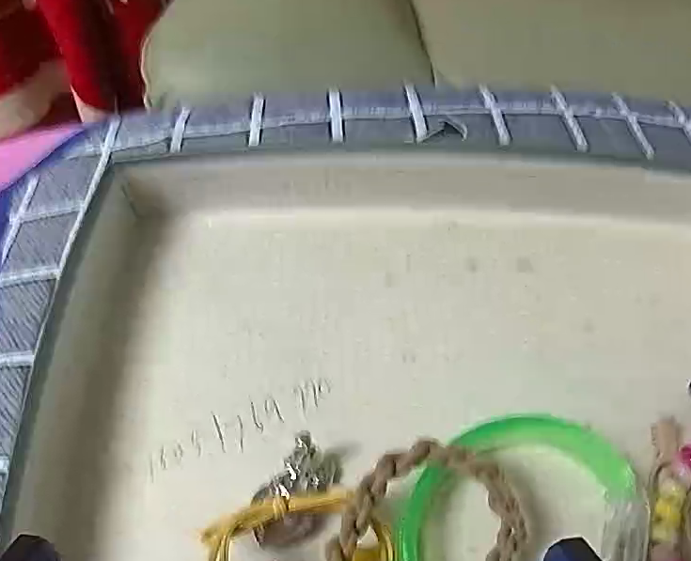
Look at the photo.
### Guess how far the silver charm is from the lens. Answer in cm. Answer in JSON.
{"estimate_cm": 15.9}

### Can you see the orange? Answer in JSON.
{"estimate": false}

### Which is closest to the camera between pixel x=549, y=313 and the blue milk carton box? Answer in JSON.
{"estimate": null}

